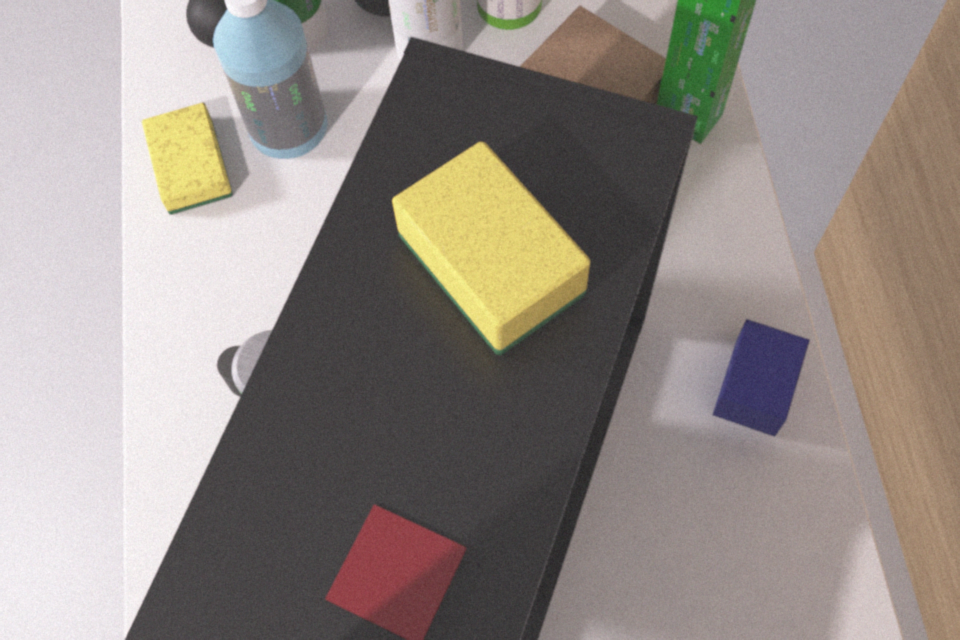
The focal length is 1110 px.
**Which one is less deep in the scene, the sponge near <491, 247> or the bottle near <271, 77>?**
The sponge.

**What distance separates the block near <761, 378> from the camera?**
Around 32 inches.

**Checking: how far is the spot at <579, 488> from my camera right now?**
Around 32 inches.

**From where this photo was taken, how far away is the spot at <805, 199>?**
Around 72 inches.

**What's the depth to the spot at <243, 174>?**
Around 37 inches.

**Give the 3D distance separating the sponge near <491, 247> and the spot at <116, 185>.**
Around 59 inches.

**is the spot at <116, 185> further away than 100 inches from cam
(yes/no)**
No.

